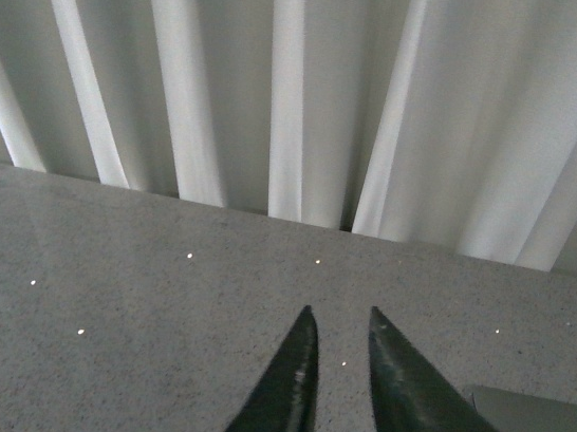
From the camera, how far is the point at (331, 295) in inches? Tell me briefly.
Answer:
19.6 inches from the camera.
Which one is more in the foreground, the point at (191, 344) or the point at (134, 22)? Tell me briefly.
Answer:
The point at (191, 344) is closest.
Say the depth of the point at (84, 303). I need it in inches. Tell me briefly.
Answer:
Estimated at 18.2 inches.
